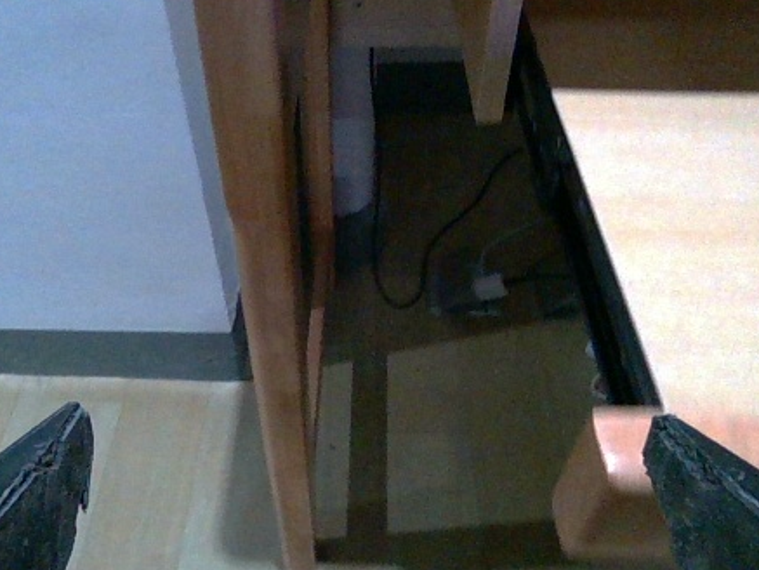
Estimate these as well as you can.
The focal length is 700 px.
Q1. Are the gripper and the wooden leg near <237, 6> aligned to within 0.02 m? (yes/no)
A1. no

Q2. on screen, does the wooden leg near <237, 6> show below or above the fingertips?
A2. above

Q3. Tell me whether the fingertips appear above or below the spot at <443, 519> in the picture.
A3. above

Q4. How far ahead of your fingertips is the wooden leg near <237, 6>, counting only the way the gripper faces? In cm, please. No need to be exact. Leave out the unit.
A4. 25

